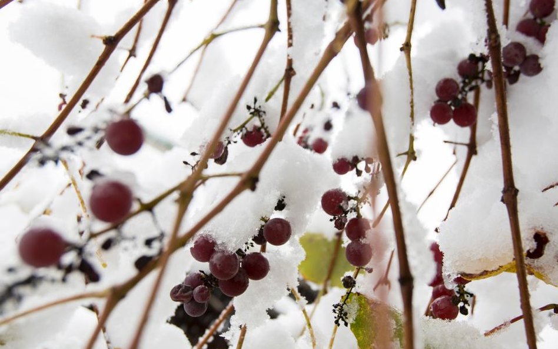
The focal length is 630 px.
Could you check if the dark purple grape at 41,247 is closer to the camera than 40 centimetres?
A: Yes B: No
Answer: A: Yes
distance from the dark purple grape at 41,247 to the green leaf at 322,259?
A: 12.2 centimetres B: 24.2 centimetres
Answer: B: 24.2 centimetres
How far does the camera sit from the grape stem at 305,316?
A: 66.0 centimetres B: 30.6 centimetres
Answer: B: 30.6 centimetres
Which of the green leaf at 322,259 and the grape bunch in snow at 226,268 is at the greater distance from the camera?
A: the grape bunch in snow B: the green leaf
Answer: B: the green leaf
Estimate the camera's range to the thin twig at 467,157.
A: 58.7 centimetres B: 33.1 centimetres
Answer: B: 33.1 centimetres
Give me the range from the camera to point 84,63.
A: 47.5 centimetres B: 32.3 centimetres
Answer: B: 32.3 centimetres
